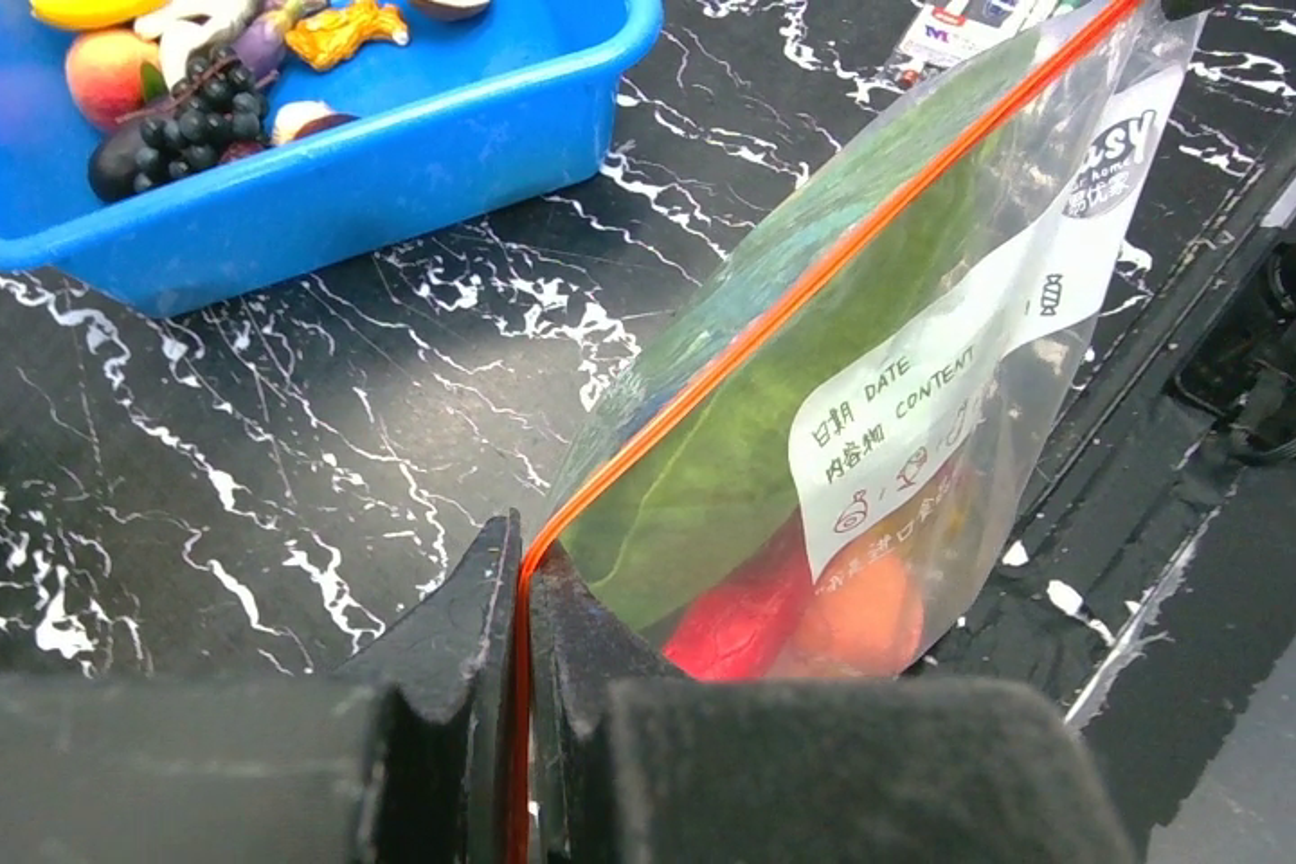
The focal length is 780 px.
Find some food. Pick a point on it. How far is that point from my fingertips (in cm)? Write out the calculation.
Where the fingertips would meet: at (522, 538), depth ≈ 14.9 cm
Food: at (110, 54), depth ≈ 51.2 cm
Forward = object depth − fingertip depth = 51.2 − 14.9 = 36.3 cm
Right of the fingertips ≈ -27.9 cm
Down from the fingertips ≈ -27.5 cm
Total distance = √(forward² + right² + down²) = √(36.3² + (-27.9)² + (-27.5)²) = 53.4 cm
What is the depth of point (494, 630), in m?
0.10
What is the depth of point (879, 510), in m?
0.19
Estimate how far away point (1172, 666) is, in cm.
36.8
